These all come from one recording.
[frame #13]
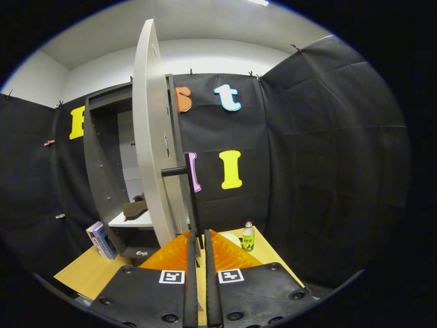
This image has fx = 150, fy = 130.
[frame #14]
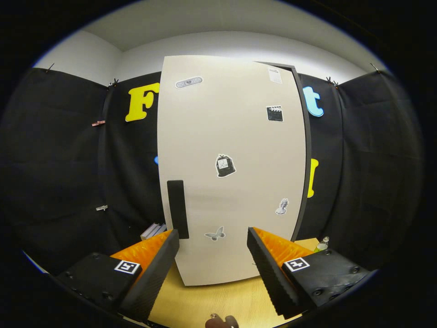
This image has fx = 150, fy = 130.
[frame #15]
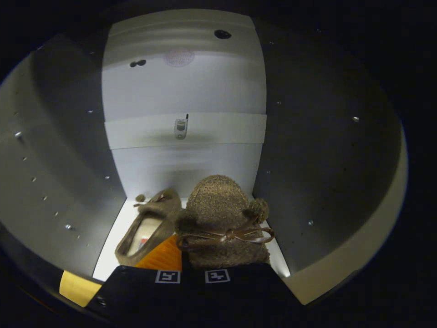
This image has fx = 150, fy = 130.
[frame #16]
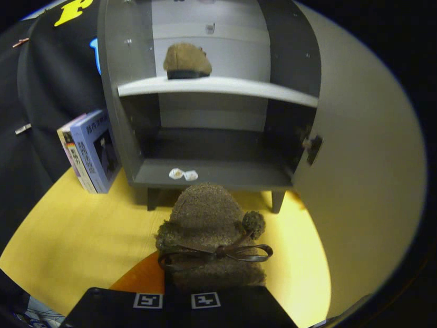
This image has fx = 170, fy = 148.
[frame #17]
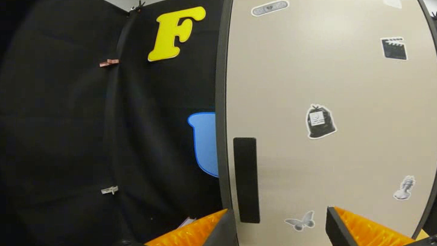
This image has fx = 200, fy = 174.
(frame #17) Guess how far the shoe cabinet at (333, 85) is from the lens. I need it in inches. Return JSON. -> {"result_in": 8.6}
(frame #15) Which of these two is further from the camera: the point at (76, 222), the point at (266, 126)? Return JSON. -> {"result": "point at (266, 126)"}
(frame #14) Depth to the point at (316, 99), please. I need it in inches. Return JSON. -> {"result_in": 32.2}
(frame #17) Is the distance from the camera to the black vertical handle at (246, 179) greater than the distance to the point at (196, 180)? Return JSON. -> {"result": false}
